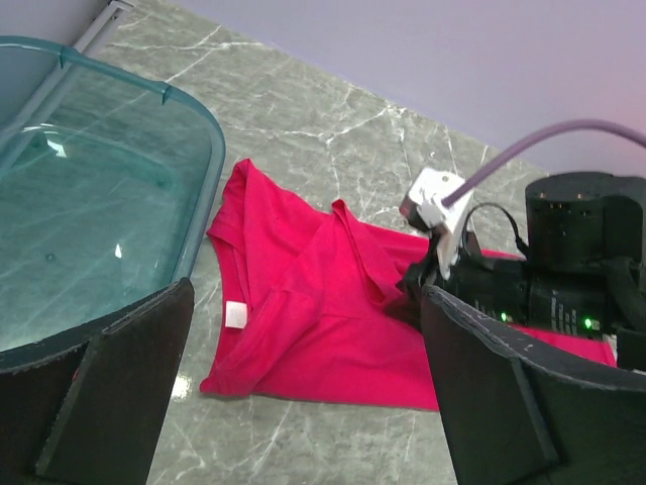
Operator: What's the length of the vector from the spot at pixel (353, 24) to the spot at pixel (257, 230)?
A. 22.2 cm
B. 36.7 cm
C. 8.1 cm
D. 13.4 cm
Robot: B.
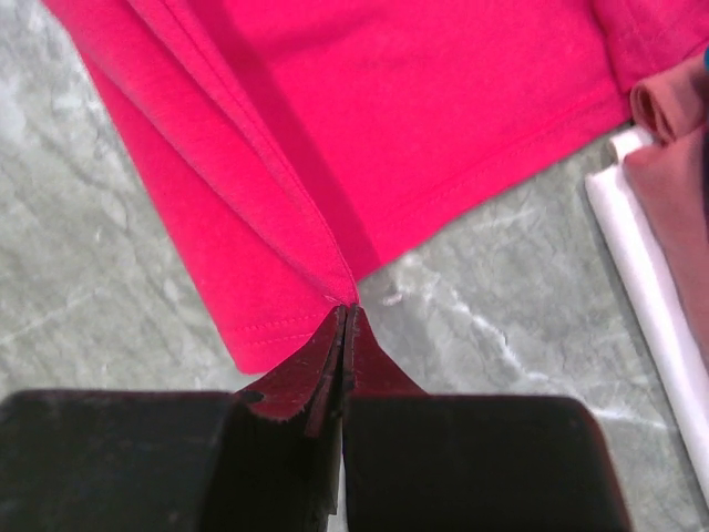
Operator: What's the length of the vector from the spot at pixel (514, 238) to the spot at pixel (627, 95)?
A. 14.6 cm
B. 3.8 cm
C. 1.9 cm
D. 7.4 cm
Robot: D.
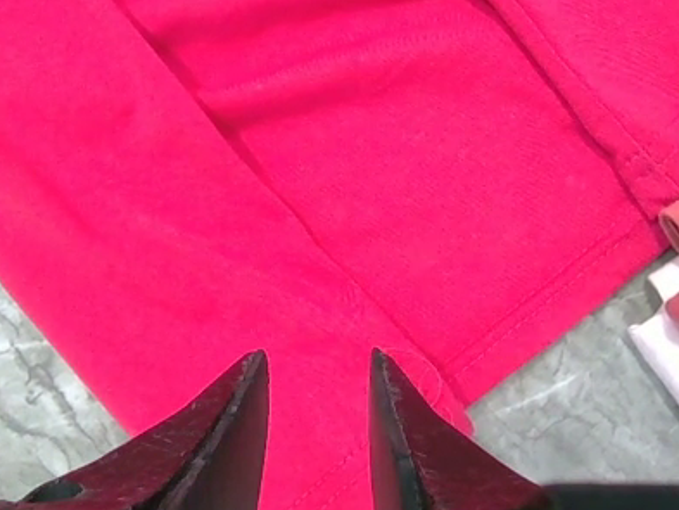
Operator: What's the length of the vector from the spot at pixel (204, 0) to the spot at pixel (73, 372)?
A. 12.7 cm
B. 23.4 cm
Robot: A.
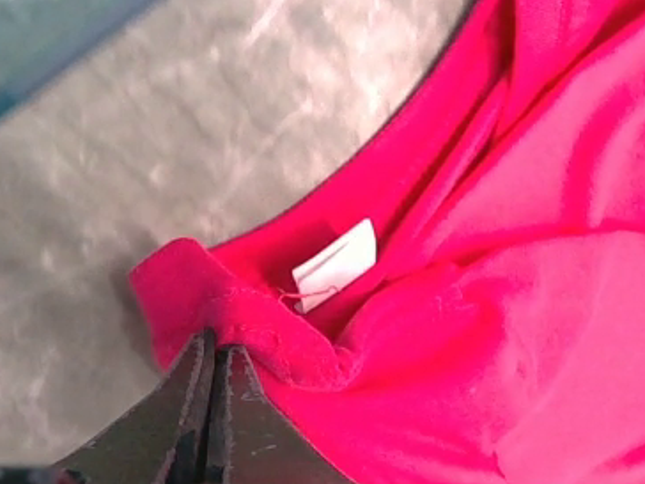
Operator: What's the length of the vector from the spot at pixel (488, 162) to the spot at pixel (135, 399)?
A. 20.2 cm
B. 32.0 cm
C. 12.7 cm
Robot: C.
